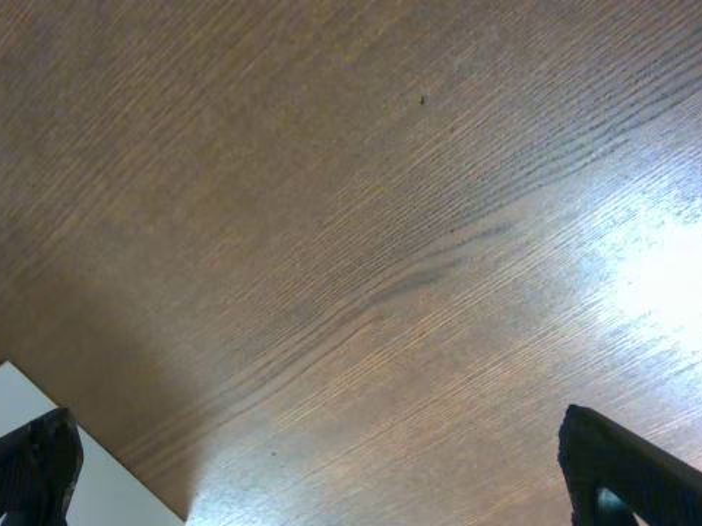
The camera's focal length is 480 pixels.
Which one's further back, point column 51, row 178 or point column 231, row 466? point column 231, row 466
From where this photo was taken, how far away is point column 622, row 193? 0.288 meters
is point column 446, row 377 closer than 0.6 meters to the camera yes
is point column 214, row 354 further away than 0.45 meters from cam no
Checking: how far is point column 10, row 34 from my camera right now? 0.257 meters
What's the distance from my viewpoint to point column 481, row 279? 0.305 meters
What's the length of the vector from point column 622, row 193 to point column 446, row 377? 0.155 meters
